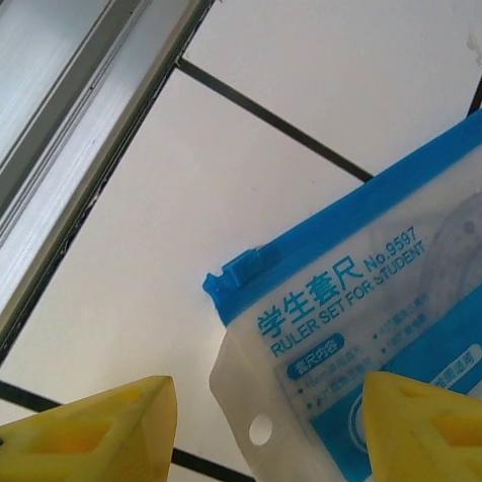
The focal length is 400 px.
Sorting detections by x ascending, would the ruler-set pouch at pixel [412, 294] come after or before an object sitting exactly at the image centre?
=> after
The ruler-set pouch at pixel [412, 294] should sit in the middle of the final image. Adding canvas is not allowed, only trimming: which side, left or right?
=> left
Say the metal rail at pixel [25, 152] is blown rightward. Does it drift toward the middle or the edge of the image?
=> the middle
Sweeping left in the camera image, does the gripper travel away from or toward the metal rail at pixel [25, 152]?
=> toward
